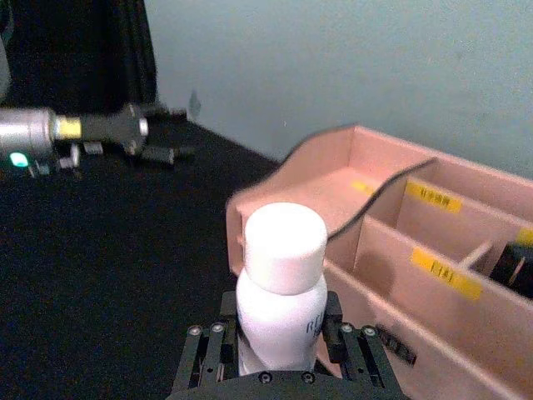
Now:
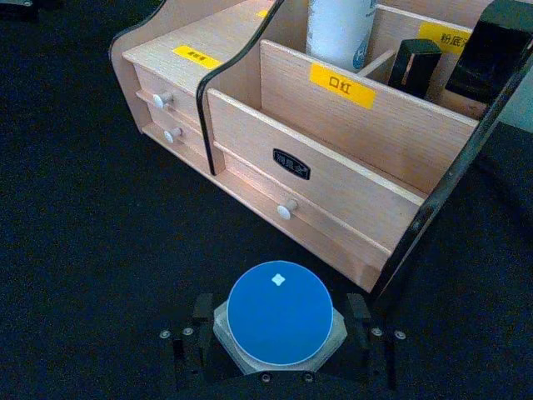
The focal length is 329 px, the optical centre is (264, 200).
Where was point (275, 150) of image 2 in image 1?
[376, 326]
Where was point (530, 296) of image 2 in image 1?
out of view
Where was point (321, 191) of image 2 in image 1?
[424, 381]
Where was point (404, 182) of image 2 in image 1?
[515, 387]
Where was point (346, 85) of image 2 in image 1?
[450, 274]
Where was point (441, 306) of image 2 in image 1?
out of view
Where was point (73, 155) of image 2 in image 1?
[167, 281]
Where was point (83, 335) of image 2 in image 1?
out of view
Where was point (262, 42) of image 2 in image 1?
[365, 218]
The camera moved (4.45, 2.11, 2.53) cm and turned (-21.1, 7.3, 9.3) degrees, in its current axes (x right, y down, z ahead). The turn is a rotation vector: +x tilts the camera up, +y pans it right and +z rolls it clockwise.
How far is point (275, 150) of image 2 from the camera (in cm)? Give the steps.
Match in image 1: (376, 326)
Lens distortion: small
With the camera's turn undone = (376, 326) rotated by (21.1, -7.3, -9.3) degrees = (333, 183)
Disparity in x = 333 - 275 = 58 px
Pixels from centre = 333 - 264 = 69 px
Depth = (focal length * move right - pixels from centre * move ahead) / disparity = (329 * 4.45 - 69 * 2.53) / 58 = (1464.05 - 174.57) / 58 = 1289.48 / 58 = 22.2 cm
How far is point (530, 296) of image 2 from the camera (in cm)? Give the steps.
Match in image 1: out of view, so can't triangulate
Depth ≈ 21.9 cm
